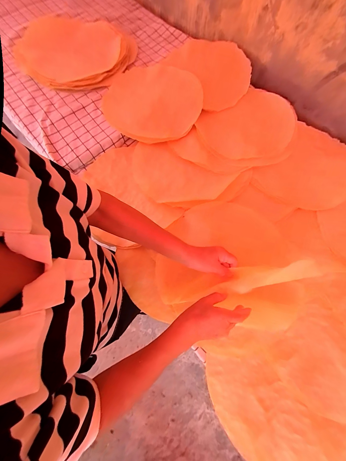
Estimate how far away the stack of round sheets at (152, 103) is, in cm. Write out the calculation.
Opposite edges: (101, 103), (203, 103)
Physical size ≈ 37.4 cm
Apparent size = 203 − 101 = 102 px
Focal length ≈ 190 px
Distance from the camera = focal length × physical size ÷ apparent size = 190 × 37.4 ÷ 102 = 69.7 cm
